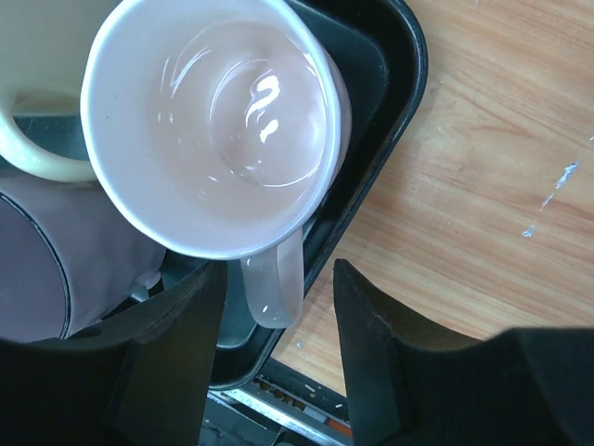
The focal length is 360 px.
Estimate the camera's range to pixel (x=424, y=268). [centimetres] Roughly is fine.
20 cm

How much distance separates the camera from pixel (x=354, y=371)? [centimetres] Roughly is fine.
10 cm

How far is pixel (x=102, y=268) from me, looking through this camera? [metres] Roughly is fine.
0.17 m

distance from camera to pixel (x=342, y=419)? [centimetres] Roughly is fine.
26 cm

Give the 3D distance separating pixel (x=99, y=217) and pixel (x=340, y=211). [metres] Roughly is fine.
0.12 m

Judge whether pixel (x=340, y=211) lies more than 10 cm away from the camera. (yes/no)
yes

